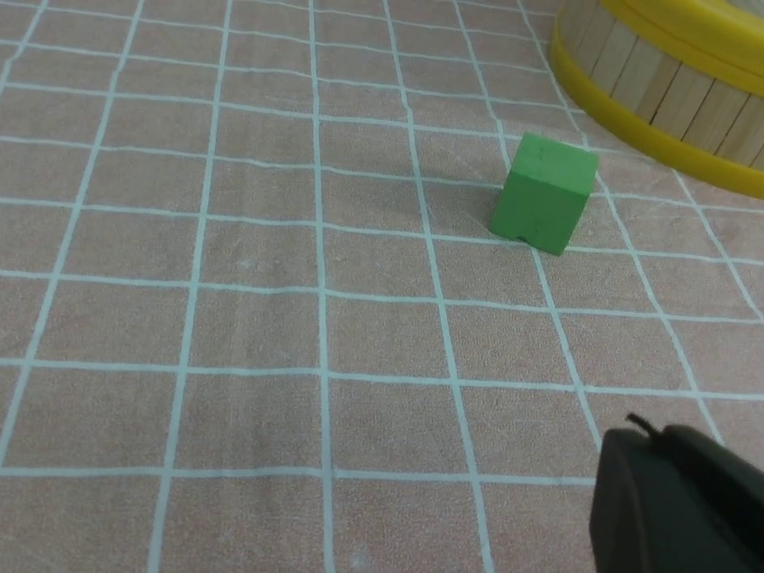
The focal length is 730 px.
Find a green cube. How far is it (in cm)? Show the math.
Position in the image: (550, 183)
Edges: (528, 243), (564, 144)
Apparent span = sqrt((564 - 528)**2 + (243 - 144)**2) = 105 px
Actual span ~ 4.6 cm
Distance = focal length * actual span / apparent span = 730 * 4.6 / 105 = 32.0 cm
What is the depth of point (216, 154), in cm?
32.6
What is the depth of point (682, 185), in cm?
37.9
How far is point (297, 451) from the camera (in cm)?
23.0
